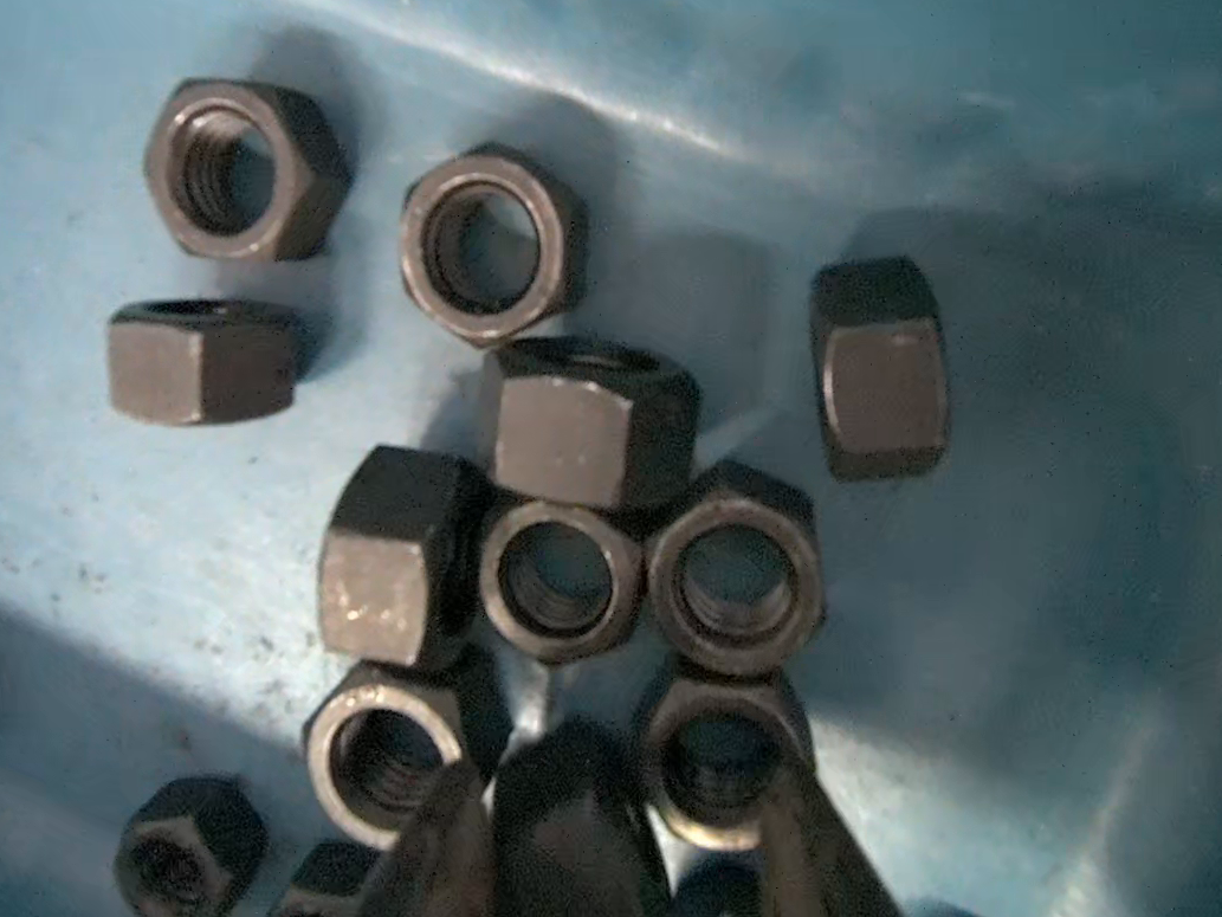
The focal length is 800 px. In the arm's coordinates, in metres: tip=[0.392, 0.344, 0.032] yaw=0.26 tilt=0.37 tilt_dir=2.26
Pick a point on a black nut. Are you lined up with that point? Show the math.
Black nut: at (189, 850)
Going straight down, the gripper lands at: (616, 819)
Offset right in the picture ≈ -0.064 m
Offset up in the picture ≈ -0.017 m
Picture right, in the arm's axes = (cos(yaw), sin(yaw)) = (cos(0.26), sin(0.26)) = (0.966, 0.257)
Picture up, in the arm's axes = (-sin(yaw), cos(yaw)) = (-0.257, 0.966)
Move = offset right × picture right + offset up × picture up = -0.064 × (0.966, 0.257) + (-0.017) × (-0.257, 0.966) = (-0.057, -0.033) m
Target = tip + move = (0.392, 0.344) + (-0.057, -0.033) = (0.335, 0.311) m
Length of the move = √((-0.057)² + (-0.033)²) = 0.066 m
Lined up (within 0.02 m)? 0.066 ≥ 0.02, so no
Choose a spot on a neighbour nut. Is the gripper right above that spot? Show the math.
Neighbour nut: at (245, 160)
Going straight down, the gripper lands at: (616, 819)
Offset right in the picture ≈ -0.052 m
Offset up in the picture ≈ 0.074 m
Picture right, in the arm's axes = (cos(yaw), sin(yaw)) = (cos(0.26), sin(0.26)) = (0.966, 0.257)
Picture up, in the arm's axes = (-sin(yaw), cos(yaw)) = (-0.257, 0.966)
Move = offset right × picture right + offset up × picture up = -0.052 × (0.966, 0.257) + 0.074 × (-0.257, 0.966) = (-0.069, 0.058) m
Target = tip + move = (0.392, 0.344) + (-0.069, 0.058) = (0.323, 0.402) m
Length of the move = √((-0.069)² + 0.058²) = 0.090 m
Lined up (within 0.02 m)? 0.090 ≥ 0.02, so no
